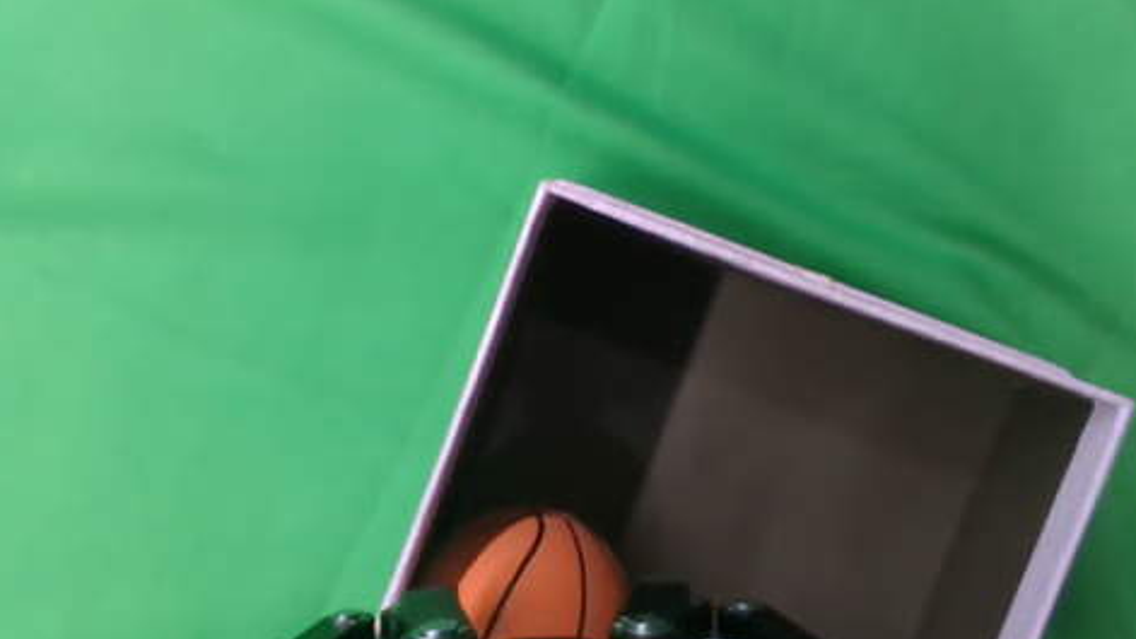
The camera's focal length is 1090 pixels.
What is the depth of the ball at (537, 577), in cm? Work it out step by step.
Actual size: about 5.1 cm
Endpoints: (425, 580), (623, 576)
Apparent size = sqrt((623 - 425)^2 + (580 - 576)^2) = 198 px
Depth = focal length * actual size / apparent size = 1090 * 5.1 / 198 = 28.1 cm
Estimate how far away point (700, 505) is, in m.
0.325
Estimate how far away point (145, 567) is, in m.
0.334
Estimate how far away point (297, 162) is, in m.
0.334
